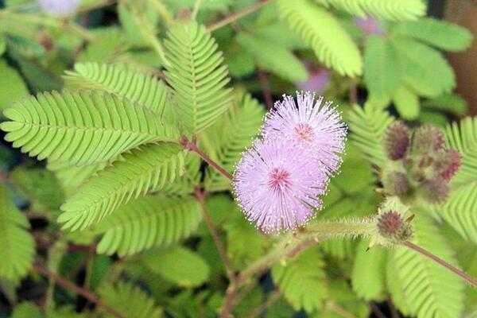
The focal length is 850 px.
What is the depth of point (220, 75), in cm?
20.7
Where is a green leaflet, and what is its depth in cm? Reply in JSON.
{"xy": [123, 184], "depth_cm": 19.1}
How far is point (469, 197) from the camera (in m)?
0.23
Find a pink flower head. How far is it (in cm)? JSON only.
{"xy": [279, 184], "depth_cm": 19.2}
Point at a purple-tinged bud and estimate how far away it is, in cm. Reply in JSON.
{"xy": [396, 141], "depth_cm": 18.7}
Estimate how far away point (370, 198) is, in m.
0.28
